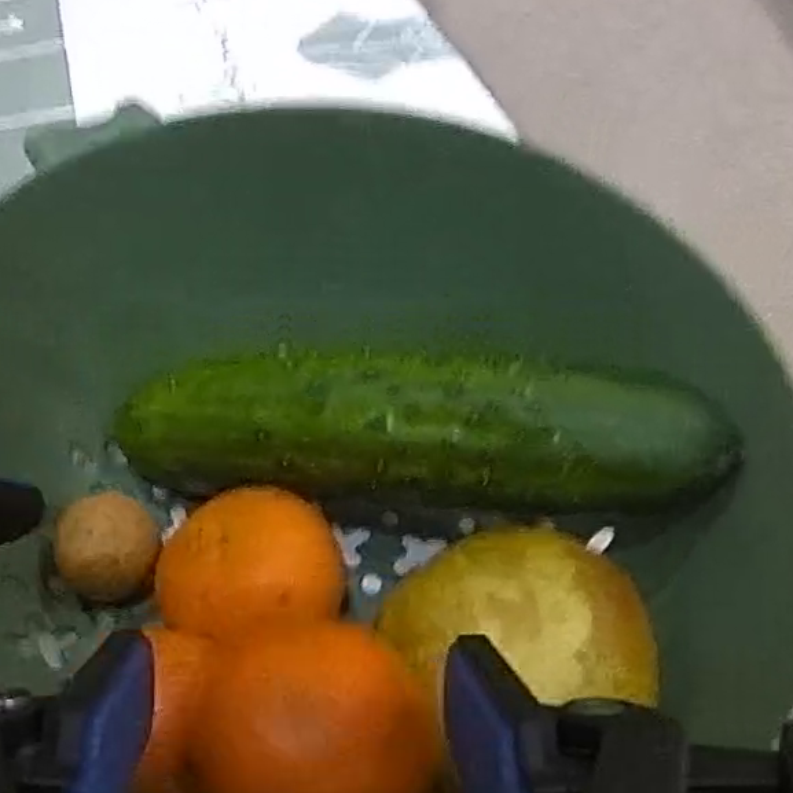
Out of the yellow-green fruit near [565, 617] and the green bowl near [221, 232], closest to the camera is the yellow-green fruit.
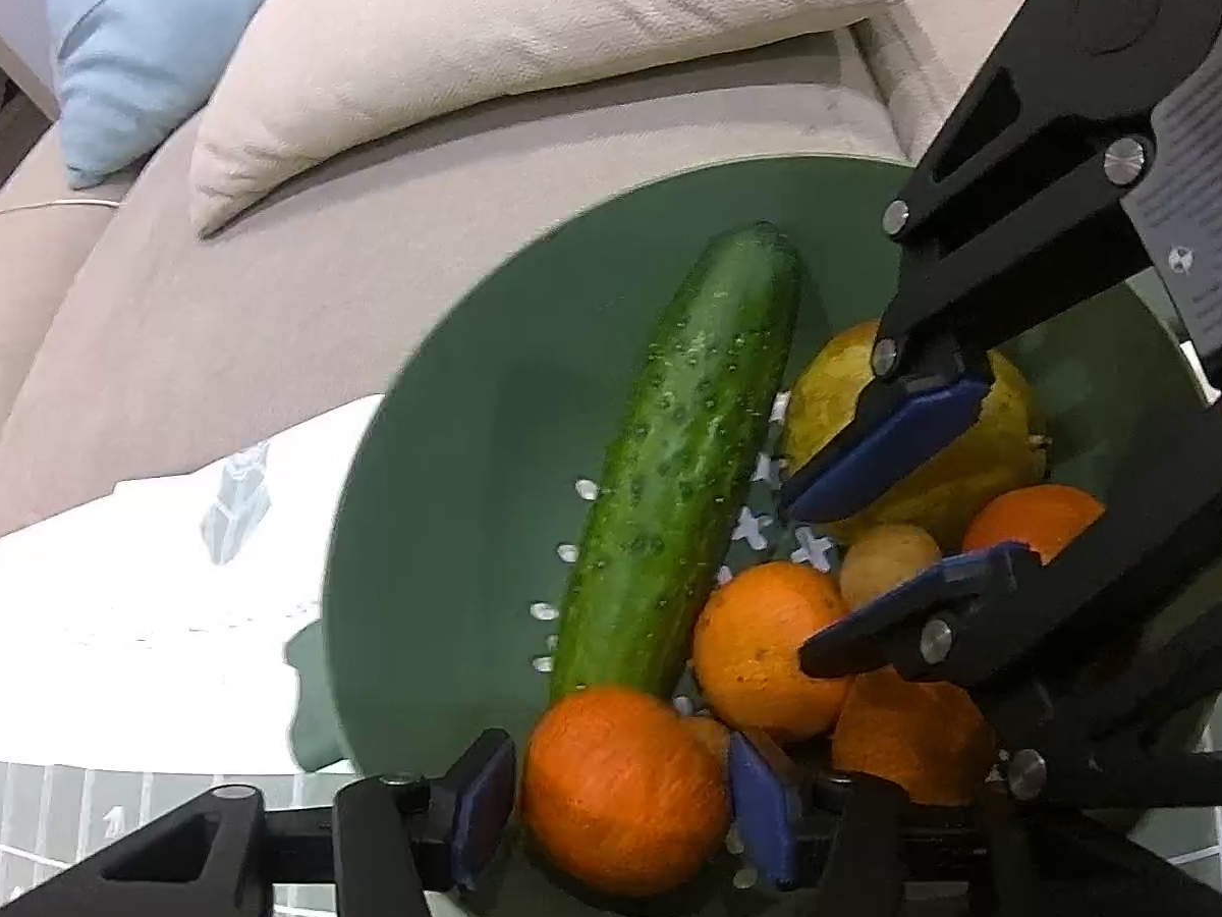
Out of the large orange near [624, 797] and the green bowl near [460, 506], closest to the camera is the large orange.
